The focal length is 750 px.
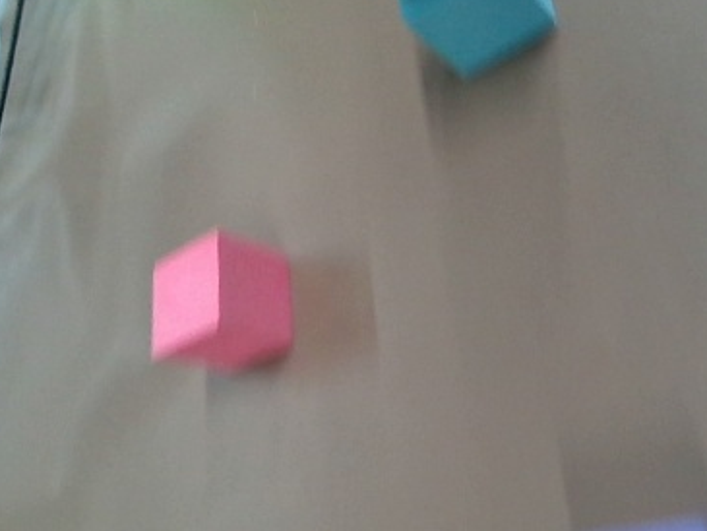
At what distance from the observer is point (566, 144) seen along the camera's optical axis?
37.8cm

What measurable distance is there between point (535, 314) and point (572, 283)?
24 mm

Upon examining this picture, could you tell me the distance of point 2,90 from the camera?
87.3 centimetres

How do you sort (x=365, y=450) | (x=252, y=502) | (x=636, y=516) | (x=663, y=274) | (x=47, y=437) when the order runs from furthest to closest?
(x=47, y=437) > (x=252, y=502) > (x=365, y=450) > (x=663, y=274) > (x=636, y=516)

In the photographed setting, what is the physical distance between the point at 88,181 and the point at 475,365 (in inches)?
17.80

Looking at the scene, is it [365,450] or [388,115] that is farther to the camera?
[388,115]

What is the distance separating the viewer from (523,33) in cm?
40.9

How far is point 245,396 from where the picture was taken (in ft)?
1.578

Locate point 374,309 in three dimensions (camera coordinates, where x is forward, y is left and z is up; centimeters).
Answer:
(43.0, -1.3, -2.5)

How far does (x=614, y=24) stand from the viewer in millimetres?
381

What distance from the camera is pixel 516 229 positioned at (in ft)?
1.258

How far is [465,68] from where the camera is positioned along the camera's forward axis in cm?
43.3

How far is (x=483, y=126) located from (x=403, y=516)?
0.705 ft

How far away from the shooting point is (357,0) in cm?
52.2

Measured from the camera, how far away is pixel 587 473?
12.67 inches

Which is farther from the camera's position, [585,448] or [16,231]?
[16,231]

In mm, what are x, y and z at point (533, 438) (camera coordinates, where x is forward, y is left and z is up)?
(343, -85, -81)

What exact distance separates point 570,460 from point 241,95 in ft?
1.236

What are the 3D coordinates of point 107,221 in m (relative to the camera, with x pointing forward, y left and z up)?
(0.652, 0.205, 0.036)

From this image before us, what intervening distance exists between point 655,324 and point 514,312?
73mm

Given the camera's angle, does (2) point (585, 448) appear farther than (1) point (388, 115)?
No

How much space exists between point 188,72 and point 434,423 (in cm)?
39.2

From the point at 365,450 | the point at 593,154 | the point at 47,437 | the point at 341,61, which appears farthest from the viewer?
the point at 47,437
